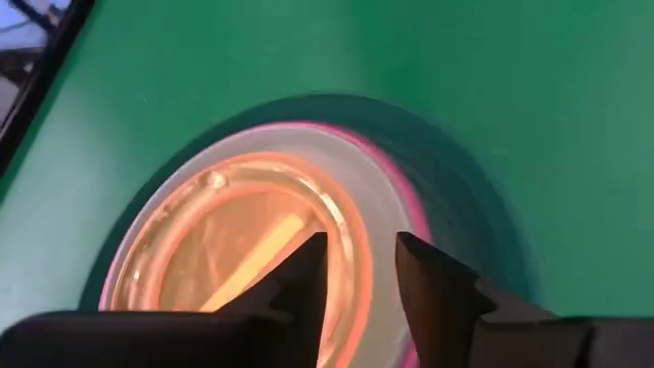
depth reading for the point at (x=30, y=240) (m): 0.294
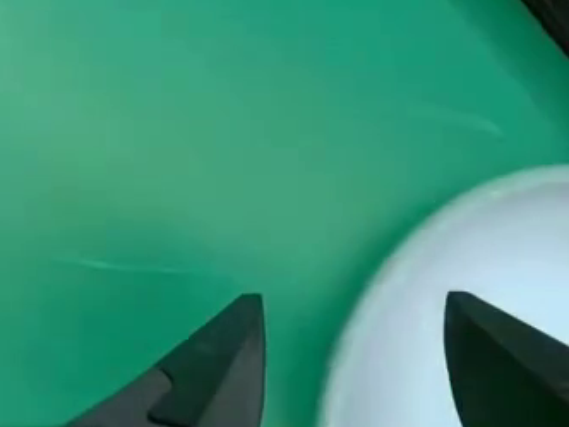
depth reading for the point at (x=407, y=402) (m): 0.187
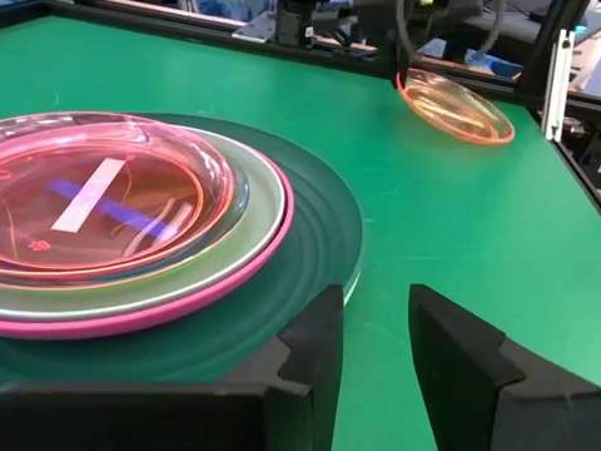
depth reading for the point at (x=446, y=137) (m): 0.450
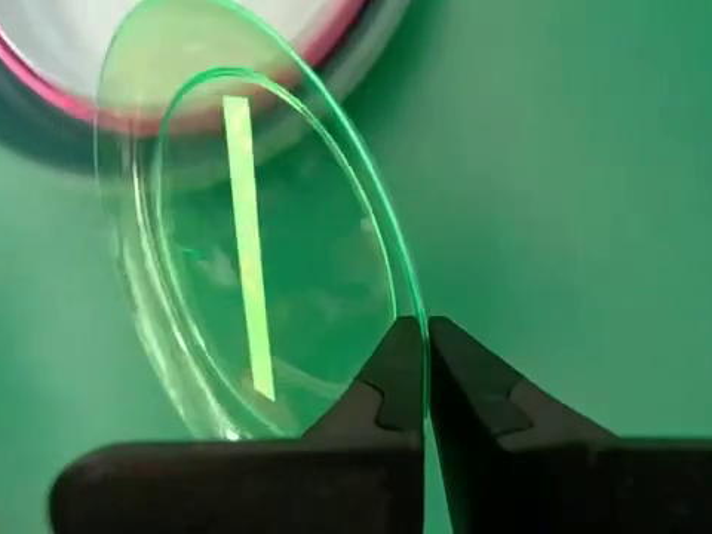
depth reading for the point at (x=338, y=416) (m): 0.064
